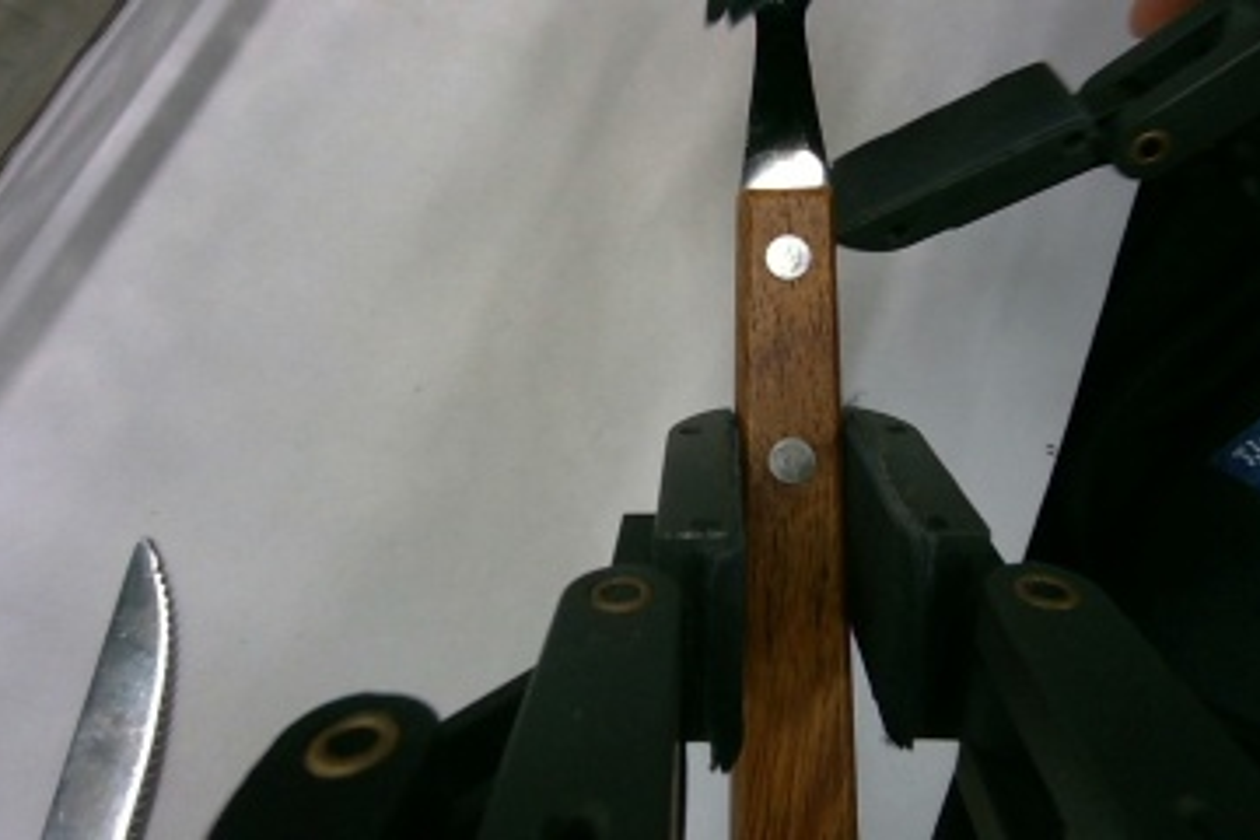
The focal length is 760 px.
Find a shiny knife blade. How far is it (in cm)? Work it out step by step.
Pixel: (110, 778)
Endpoints: (93, 687), (166, 711)
Apparent size = √((166 - 93)² + (711 - 687)²) = 77 px
True size ≈ 1.4 cm
Distance from the camera = focal length · true size / apparent size = 760 · 1.4 / 77 = 13.8 cm
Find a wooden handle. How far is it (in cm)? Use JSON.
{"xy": [792, 771], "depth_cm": 8.2}
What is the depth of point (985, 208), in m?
0.12
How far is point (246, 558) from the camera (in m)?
0.15
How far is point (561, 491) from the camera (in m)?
0.17
